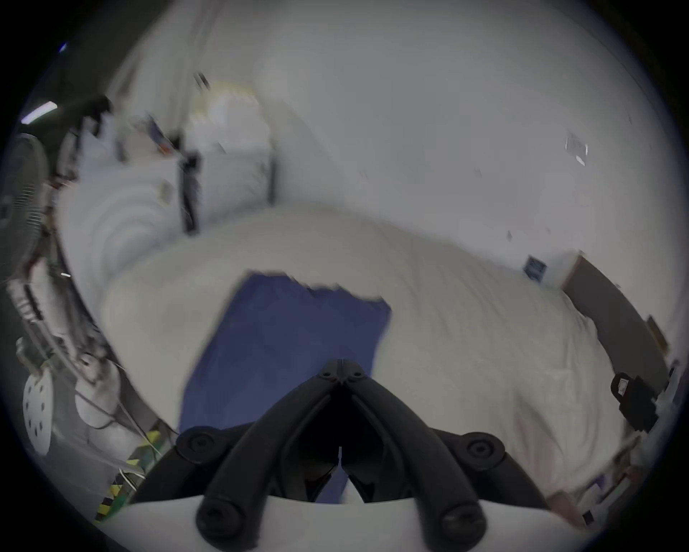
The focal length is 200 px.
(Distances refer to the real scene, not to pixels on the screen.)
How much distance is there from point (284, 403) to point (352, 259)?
620mm

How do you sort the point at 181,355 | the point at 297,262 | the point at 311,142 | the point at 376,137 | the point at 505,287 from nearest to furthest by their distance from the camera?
the point at 181,355 < the point at 297,262 < the point at 505,287 < the point at 376,137 < the point at 311,142

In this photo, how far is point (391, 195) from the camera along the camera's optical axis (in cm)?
111.8

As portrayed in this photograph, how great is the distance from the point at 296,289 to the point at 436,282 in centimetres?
46.0

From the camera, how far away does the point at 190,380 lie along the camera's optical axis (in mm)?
247

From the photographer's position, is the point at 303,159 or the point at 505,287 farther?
the point at 303,159

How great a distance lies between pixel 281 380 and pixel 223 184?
974mm

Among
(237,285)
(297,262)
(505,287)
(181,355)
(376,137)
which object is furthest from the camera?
(376,137)

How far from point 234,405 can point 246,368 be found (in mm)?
71

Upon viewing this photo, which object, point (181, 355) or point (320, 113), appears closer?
point (181, 355)

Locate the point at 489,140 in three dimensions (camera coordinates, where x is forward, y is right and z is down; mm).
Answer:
(767, 796, -752)

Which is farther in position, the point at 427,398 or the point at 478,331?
the point at 478,331

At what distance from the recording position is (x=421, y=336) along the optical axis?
1.419ft

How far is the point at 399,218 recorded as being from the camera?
1.166 metres

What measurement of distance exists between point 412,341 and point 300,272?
0.341 metres

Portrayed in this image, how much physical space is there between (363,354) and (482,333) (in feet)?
1.171

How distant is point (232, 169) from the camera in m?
0.854

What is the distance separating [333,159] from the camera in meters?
1.122

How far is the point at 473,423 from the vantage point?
0.261m

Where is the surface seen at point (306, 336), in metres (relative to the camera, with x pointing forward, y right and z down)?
(0.379, -0.074, 0.115)

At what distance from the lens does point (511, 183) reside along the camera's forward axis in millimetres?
826

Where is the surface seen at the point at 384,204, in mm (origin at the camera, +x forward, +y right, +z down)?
(1156, 239, -431)

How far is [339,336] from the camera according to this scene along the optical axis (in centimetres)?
39.4
